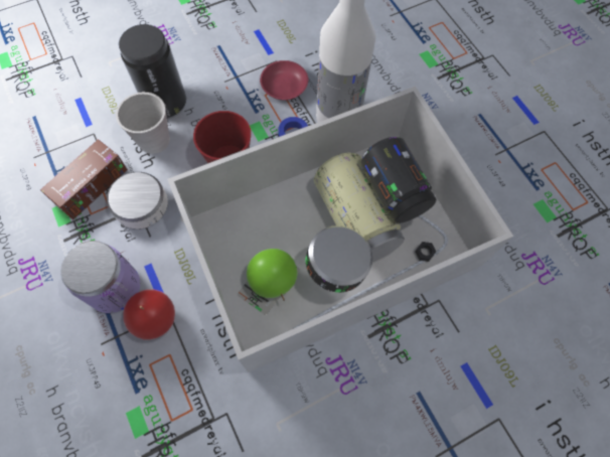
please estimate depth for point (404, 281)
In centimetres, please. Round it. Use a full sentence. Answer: From the lens, point (404, 281) is about 62 cm away.
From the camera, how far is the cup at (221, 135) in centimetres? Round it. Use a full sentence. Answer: The cup at (221, 135) appears at a camera distance of 81 cm.
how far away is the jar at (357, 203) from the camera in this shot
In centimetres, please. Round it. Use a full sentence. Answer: In camera coordinates, the jar at (357, 203) has a depth of 70 cm.
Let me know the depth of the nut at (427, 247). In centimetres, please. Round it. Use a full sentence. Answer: Seen from the camera, the nut at (427, 247) lies at a depth of 75 cm.
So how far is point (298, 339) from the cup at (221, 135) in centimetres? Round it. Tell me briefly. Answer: Straight-line distance, point (298, 339) to the cup at (221, 135): 36 cm.
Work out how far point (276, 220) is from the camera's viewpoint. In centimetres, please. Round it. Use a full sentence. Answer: From the lens, point (276, 220) is about 78 cm away.
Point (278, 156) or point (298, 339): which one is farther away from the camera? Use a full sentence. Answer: Looking at point (278, 156) and point (298, 339), the one further back is point (278, 156).
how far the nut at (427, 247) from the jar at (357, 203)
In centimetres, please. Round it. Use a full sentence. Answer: The nut at (427, 247) and the jar at (357, 203) sit about 14 cm from each other.
